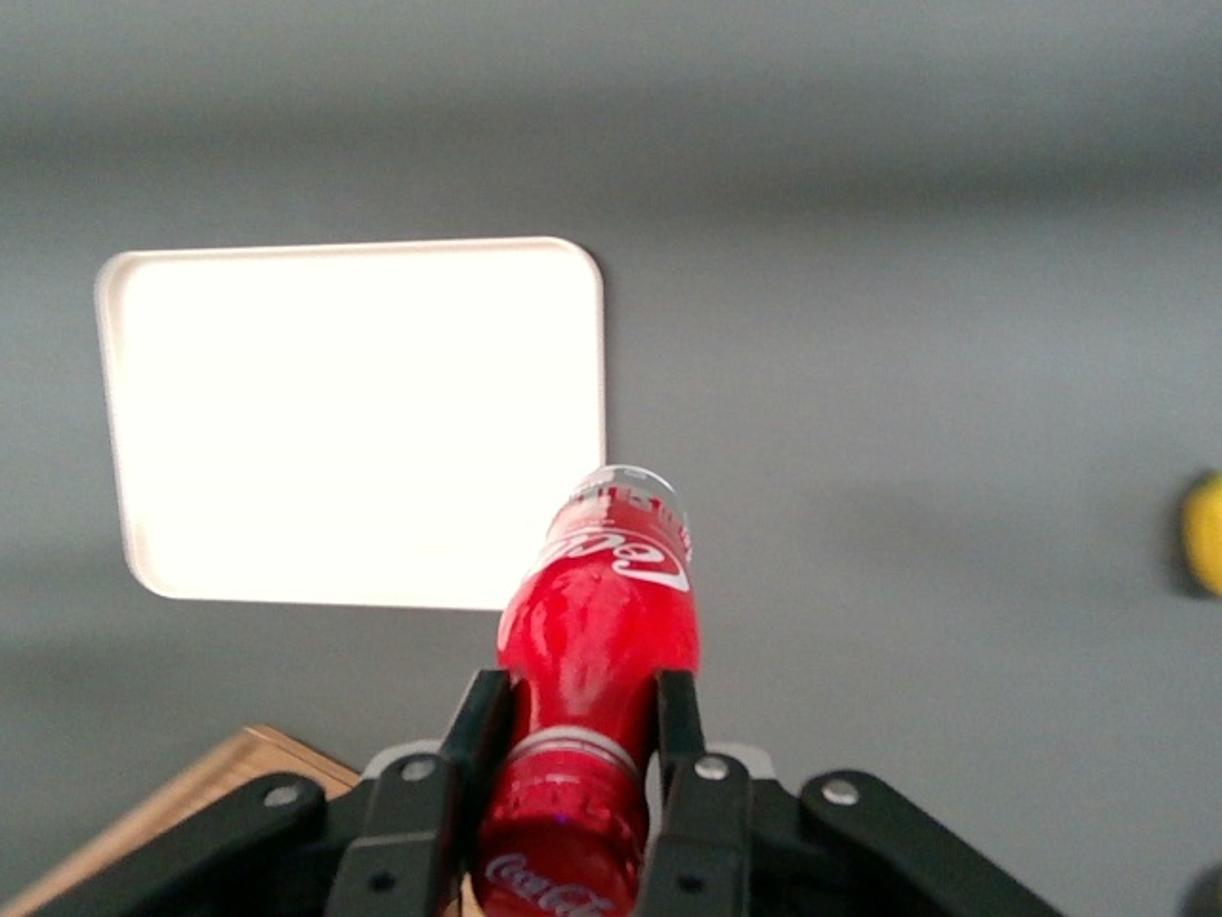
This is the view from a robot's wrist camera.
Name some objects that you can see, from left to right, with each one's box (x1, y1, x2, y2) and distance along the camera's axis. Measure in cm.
brown wooden box: [0, 726, 479, 917]; 57.3 cm
white rectangular tray: [97, 239, 605, 609]; 54.2 cm

